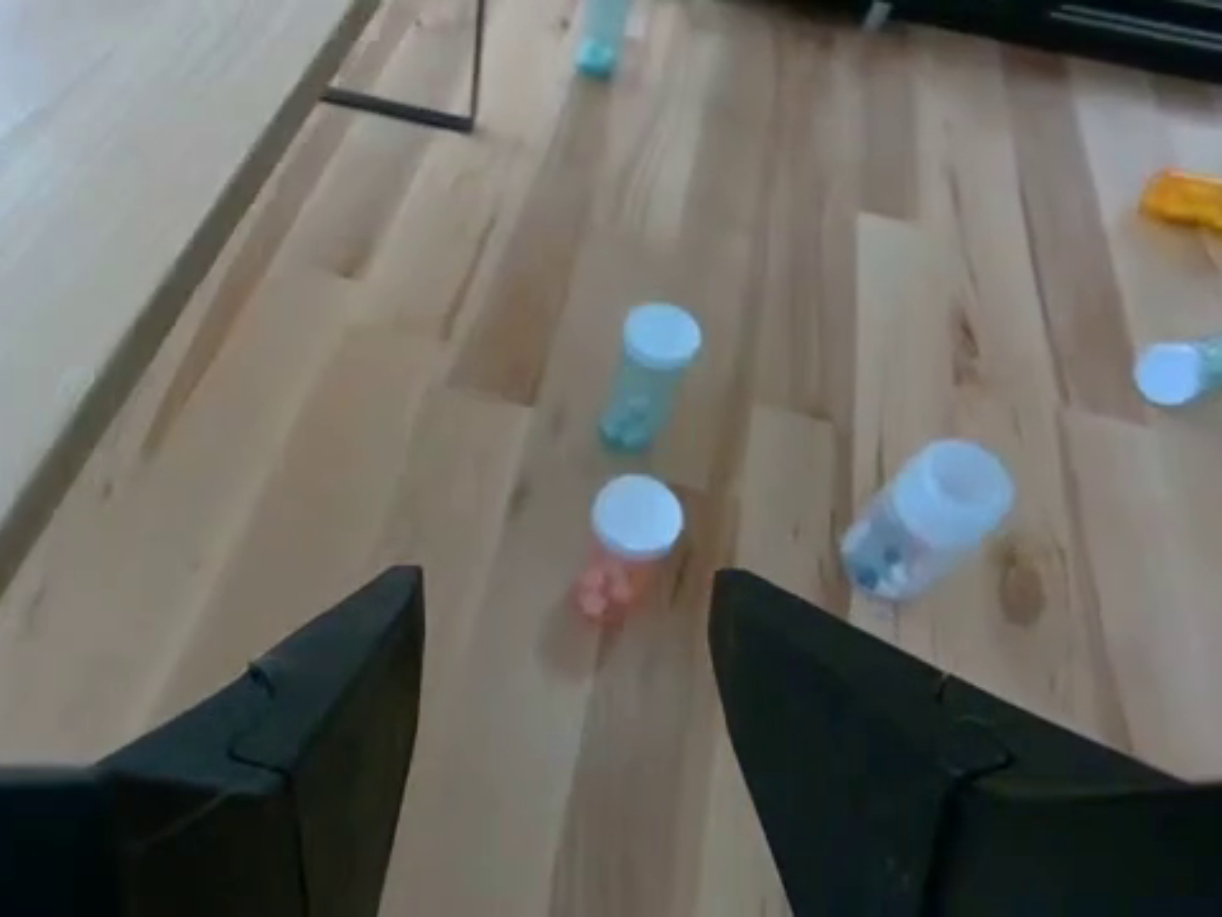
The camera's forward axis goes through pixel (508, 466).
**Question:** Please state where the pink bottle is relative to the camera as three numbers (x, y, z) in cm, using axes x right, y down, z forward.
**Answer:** (3.9, 1.3, 24.9)

